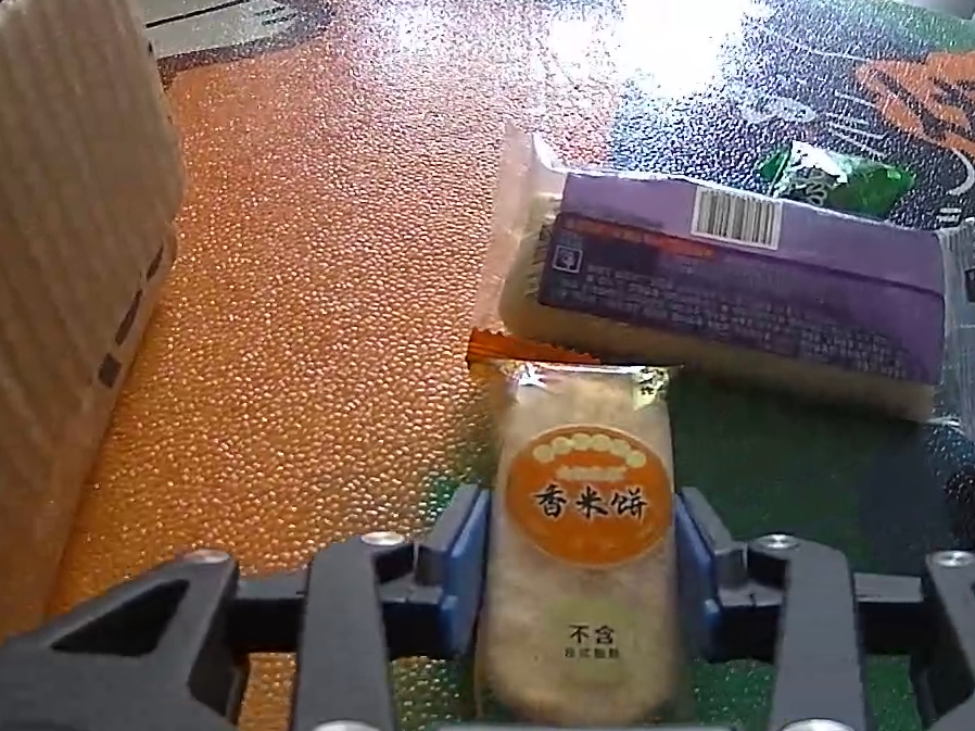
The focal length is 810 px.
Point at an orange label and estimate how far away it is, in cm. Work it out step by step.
Location: (589, 491)
Edges: (505, 495), (671, 495)
Apparent span = 671 - 505 = 166 px
Actual span ≈ 2.9 cm
Distance from the camera = focal length * actual span / apparent span = 810 * 2.9 / 166 = 14.2 cm
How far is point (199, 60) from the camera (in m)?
0.297
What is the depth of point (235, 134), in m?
0.261
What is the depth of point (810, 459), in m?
0.194
